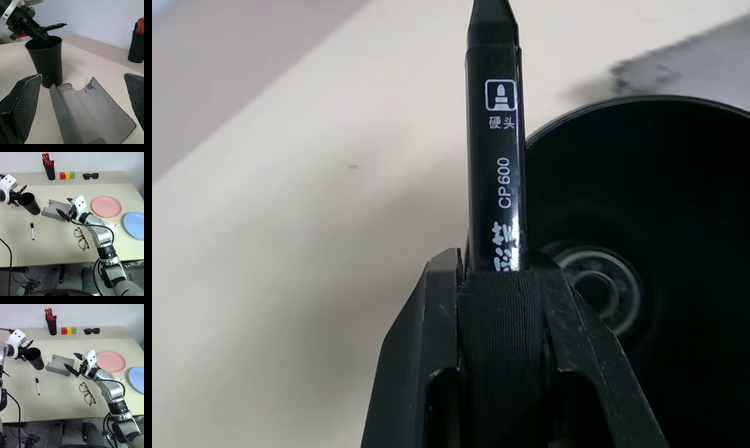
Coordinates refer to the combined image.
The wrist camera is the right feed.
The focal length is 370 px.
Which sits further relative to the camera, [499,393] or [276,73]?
[276,73]

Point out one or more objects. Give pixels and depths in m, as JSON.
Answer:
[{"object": "black marker", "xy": [496, 141], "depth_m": 0.077}]

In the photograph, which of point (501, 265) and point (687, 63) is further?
point (687, 63)

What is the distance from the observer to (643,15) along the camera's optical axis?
21.6 centimetres

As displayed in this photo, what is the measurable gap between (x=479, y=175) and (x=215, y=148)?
28.5 cm

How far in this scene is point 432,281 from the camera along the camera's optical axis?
0.074 m

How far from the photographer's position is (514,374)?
61mm

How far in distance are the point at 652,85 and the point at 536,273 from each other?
6.46 inches

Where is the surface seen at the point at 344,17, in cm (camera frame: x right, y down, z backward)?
(-8.7, -16.7, -29.2)

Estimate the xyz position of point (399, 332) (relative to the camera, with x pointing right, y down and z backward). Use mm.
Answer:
(-9, 19, -66)

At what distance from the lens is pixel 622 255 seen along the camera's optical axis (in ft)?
0.513

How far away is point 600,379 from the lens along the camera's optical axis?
0.056 metres

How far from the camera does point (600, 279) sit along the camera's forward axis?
6.23 inches

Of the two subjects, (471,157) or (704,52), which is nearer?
(471,157)

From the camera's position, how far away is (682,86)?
0.180 m

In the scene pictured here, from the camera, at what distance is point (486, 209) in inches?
2.97

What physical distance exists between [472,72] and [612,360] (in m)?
0.063

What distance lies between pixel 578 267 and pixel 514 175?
0.318ft
